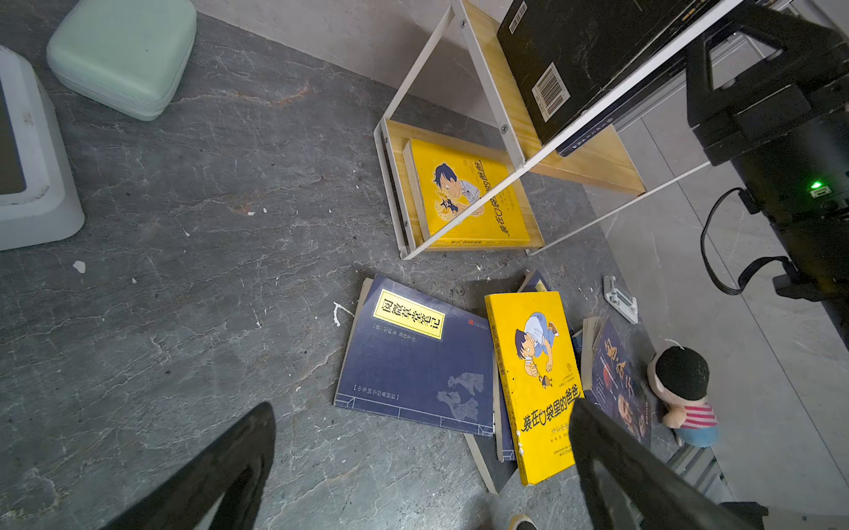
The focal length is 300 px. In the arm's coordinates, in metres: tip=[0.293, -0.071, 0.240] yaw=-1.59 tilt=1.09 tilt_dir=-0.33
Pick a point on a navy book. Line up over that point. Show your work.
Navy book: at (420, 357)
Spot straight below the gripper: (291, 437)
Gap right in the image ≈ 0.122 m
Gap up in the image ≈ 0.073 m
Image right, in the arm's axes = (cos(yaw), sin(yaw)) = (cos(-1.59), sin(-1.59)) = (-0.019, -1.000)
Image up, in the arm's axes = (-sin(yaw), cos(yaw)) = (1.000, -0.019)
Move = gap right × image right + gap up × image up = 0.122 × (-0.019, -1.000) + 0.073 × (1.000, -0.019) = (0.071, -0.123) m
Target = tip + move = (0.293, -0.071) + (0.071, -0.123) = (0.364, -0.194) m
Length of the move = √(0.071² + (-0.123)²) = 0.142 m
Lined up already (within 0.02 m)? 0.142 ≥ 0.02, so no
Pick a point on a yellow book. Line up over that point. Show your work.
Yellow book: at (535, 354)
Spot straight below the gripper: (291, 437)
Gap right in the image ≈ 0.297 m
Gap up in the image ≈ 0.092 m
Image right, in the arm's axes = (cos(yaw), sin(yaw)) = (cos(-1.59), sin(-1.59)) = (-0.019, -1.000)
Image up, in the arm's axes = (-sin(yaw), cos(yaw)) = (1.000, -0.019)
Move = gap right × image right + gap up × image up = 0.297 × (-0.019, -1.000) + 0.092 × (1.000, -0.019) = (0.086, -0.299) m
Target = tip + move = (0.293, -0.071) + (0.086, -0.299) = (0.379, -0.370) m
Length of the move = √(0.086² + (-0.299)²) = 0.311 m
Lined up already (within 0.02 m)? 0.311 ≥ 0.02, so no
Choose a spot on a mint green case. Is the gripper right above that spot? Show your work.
Mint green case: at (119, 47)
Spot straight below the gripper: (291, 437)
Gap right in the image ≈ -0.215 m
Gap up in the image ≈ 0.284 m
Image right, in the arm's axes = (cos(yaw), sin(yaw)) = (cos(-1.59), sin(-1.59)) = (-0.019, -1.000)
Image up, in the arm's axes = (-sin(yaw), cos(yaw)) = (1.000, -0.019)
Move = gap right × image right + gap up × image up = -0.215 × (-0.019, -1.000) + 0.284 × (1.000, -0.019) = (0.288, 0.210) m
Target = tip + move = (0.293, -0.071) + (0.288, 0.210) = (0.581, 0.139) m
Length of the move = √(0.288² + 0.210²) = 0.356 m
Lined up (within 0.02 m)? 0.356 ≥ 0.02, so no
